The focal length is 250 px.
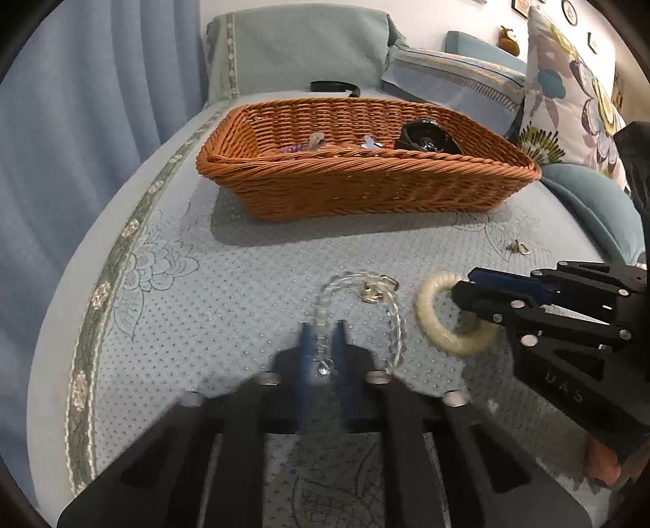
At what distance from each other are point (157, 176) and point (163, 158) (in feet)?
0.34

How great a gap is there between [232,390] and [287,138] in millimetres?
265

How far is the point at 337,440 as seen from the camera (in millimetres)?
92

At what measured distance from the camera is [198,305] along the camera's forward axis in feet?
0.46

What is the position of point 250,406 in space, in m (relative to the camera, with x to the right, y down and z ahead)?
(-0.021, 0.040, 0.063)

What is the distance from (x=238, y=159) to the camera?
125mm

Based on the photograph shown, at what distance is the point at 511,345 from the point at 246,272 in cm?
15.4

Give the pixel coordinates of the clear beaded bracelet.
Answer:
[358,313]

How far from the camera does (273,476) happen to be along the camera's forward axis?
80 millimetres

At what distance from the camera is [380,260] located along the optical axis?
16.2 centimetres

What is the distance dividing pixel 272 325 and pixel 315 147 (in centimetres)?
15.4

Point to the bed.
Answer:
(244, 293)

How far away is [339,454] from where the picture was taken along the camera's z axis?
88 mm

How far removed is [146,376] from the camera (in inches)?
4.23

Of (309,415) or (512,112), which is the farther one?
(512,112)

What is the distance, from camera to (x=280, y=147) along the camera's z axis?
0.875 ft

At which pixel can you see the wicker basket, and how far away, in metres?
[366,191], 0.165 metres

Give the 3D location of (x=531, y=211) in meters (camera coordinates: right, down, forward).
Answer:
(0.248, -0.068, 0.217)

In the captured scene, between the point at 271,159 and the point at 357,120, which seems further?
the point at 357,120

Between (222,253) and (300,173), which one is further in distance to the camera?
(222,253)
